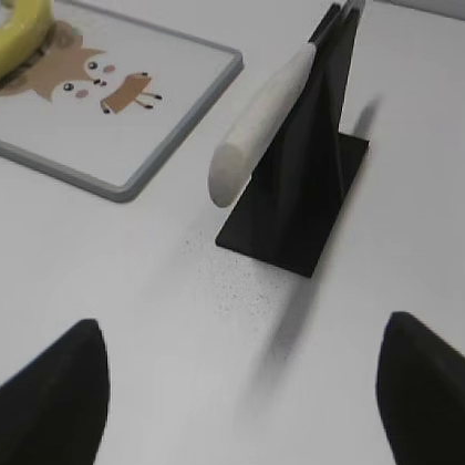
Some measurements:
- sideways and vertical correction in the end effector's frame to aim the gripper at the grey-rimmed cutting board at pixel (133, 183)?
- Left: 85 mm, then down: 63 mm
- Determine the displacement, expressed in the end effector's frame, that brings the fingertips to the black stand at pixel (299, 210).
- Right: 46 mm, then down: 75 mm, then forward: 289 mm
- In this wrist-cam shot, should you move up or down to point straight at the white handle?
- Up
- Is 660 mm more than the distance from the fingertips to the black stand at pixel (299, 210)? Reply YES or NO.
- YES
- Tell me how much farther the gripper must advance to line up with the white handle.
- Approximately 175 mm
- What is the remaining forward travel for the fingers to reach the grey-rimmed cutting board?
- Approximately 323 mm
